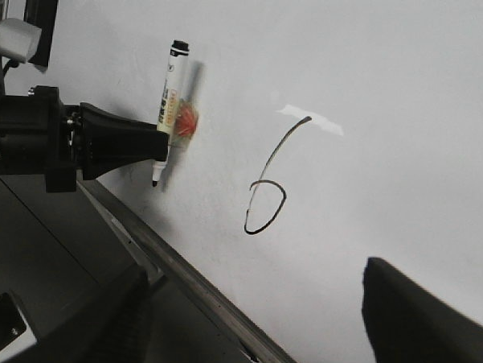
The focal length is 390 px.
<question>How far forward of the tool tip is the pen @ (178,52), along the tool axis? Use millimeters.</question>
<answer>For the fingertips to be even with the pen @ (178,52), the arm must advance 262 mm.</answer>
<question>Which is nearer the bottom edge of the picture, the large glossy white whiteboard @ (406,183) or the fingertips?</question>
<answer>The fingertips are nearer the bottom of the picture than the large glossy white whiteboard @ (406,183).</answer>
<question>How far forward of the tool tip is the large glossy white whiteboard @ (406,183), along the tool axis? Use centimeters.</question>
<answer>The large glossy white whiteboard @ (406,183) lies ahead of the gripper tips, along the gripper axis, by 12.0 cm.</answer>
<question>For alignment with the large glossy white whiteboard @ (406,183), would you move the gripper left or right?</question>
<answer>Measured against the claw, the large glossy white whiteboard @ (406,183) lies right.</answer>
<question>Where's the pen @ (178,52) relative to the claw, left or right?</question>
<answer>For alignment with the pen @ (178,52), the direction of travel is left.</answer>
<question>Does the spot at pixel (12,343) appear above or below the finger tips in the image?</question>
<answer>In the image, the spot at pixel (12,343) is below the finger tips.</answer>
